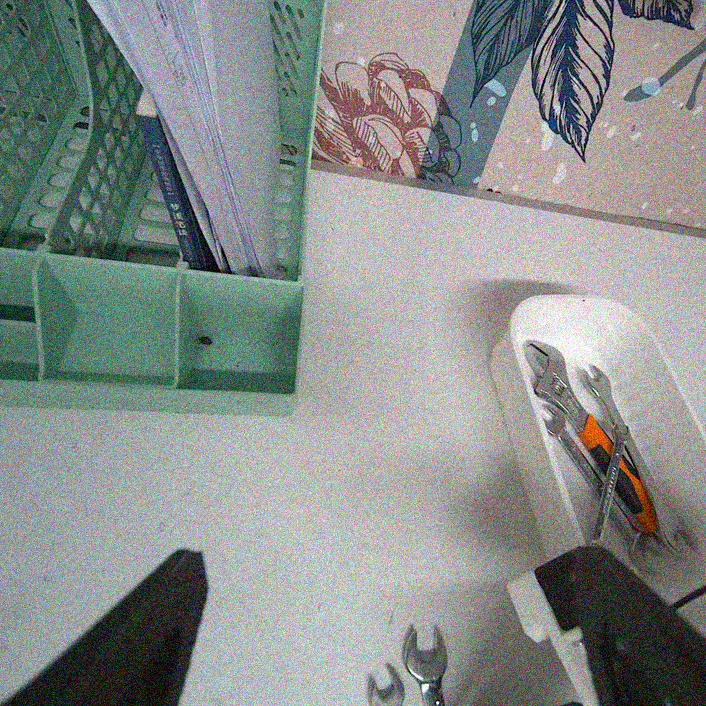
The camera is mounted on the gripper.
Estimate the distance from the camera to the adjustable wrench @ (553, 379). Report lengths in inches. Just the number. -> 16.5
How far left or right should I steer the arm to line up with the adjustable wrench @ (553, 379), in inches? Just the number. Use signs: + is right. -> 6.5
